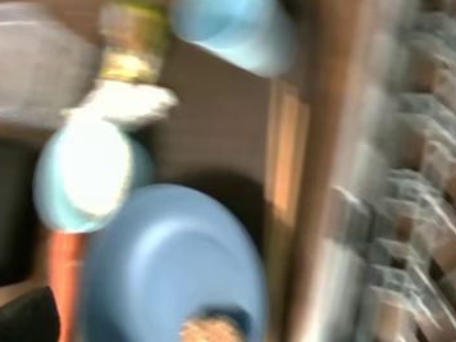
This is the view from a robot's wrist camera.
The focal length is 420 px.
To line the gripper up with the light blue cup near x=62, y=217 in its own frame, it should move 22.1 centimeters to the left and 16.3 centimeters down.
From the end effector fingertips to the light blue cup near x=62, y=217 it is 41.6 centimeters.
